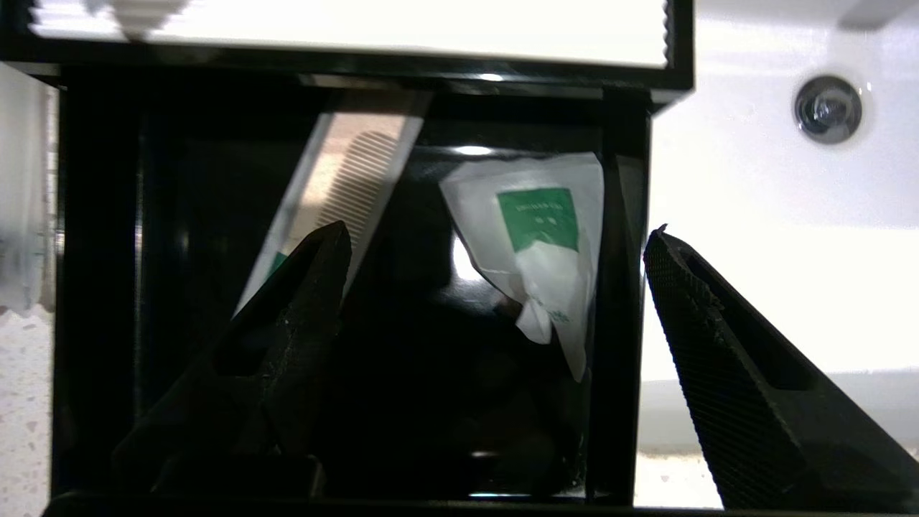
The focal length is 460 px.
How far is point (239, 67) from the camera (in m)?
0.144
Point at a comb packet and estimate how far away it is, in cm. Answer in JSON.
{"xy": [352, 172], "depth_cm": 19.2}
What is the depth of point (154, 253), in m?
0.192
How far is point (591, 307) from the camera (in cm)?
19.6
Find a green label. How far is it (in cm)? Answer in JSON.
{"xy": [538, 236], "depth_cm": 18.0}
